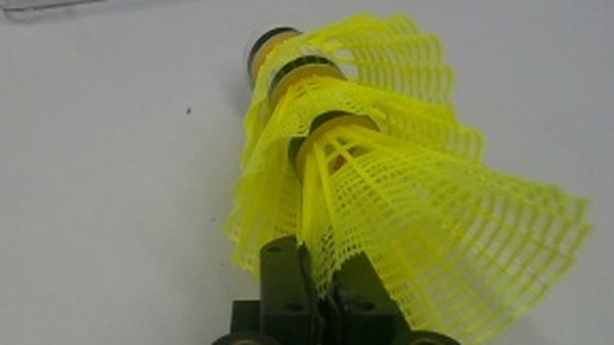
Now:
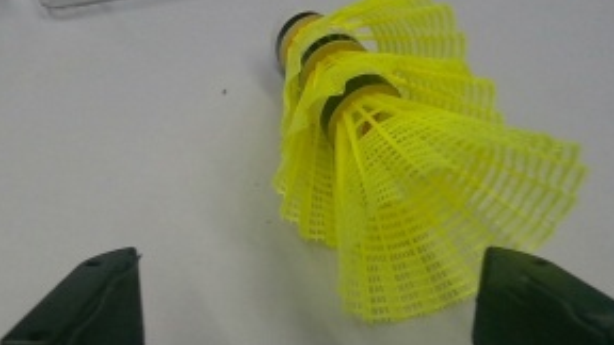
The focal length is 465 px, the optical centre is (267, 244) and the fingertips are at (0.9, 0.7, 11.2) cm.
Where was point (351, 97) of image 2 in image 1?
[324, 127]
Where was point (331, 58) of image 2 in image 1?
[305, 83]
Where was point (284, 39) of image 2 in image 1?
[257, 54]
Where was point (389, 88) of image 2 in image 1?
[367, 121]
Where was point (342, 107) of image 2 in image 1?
[313, 137]
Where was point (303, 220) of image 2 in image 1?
[259, 267]
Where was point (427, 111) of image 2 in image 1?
[411, 149]
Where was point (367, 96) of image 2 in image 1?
[342, 128]
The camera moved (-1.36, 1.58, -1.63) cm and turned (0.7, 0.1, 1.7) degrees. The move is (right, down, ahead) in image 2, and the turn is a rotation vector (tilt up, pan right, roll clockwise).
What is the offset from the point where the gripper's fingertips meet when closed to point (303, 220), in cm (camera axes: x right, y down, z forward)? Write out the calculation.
In image 1: (259, 267)
Lens distortion: small
With the camera's turn undone = (259, 267) rotated by (-0.7, -0.1, -1.7) degrees = (259, 273)
Parallax in y = 273 - 220 = 53 px
Pixels from centre = 273 - 244 = 29 px
Depth = (focal length * move down - pixels from centre * move ahead) / parallax = (465 * 1.58 - 29 * (-1.63)) / 53 = (734.7 - (-47.27)) / 53 = 781.97 / 53 = 14.8 cm
Right of the camera = (x - centre x) * depth / focal length = (303 - 267) * 14.8 / 465 = 1.1 cm
Down from the camera = (y - centre y) * depth / focal length = (220 - 244) * 14.8 / 465 = -0.8 cm
From the fingertips = (right, down, depth) - fingertips = (1.1, -0.8, 14.8) - (0.9, 0.7, 11.2) = (0.2, -1.5, 3.6) cm
Between the fingers? no
